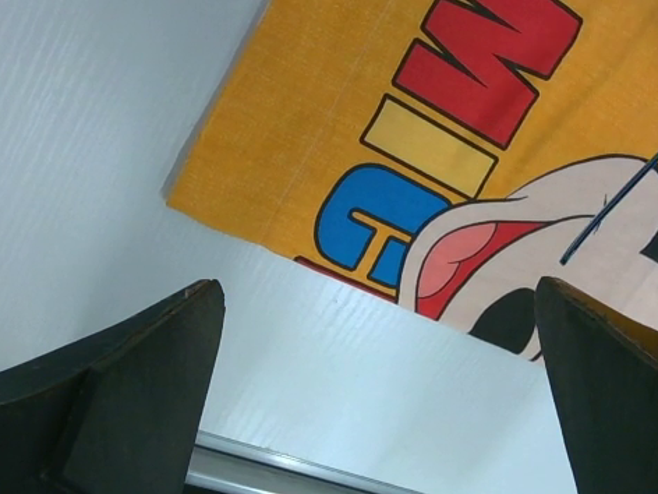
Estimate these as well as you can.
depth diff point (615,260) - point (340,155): 5.7 cm.
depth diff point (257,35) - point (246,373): -7.7 cm.
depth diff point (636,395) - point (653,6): -17.2 cm.
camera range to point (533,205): 29.7 cm.
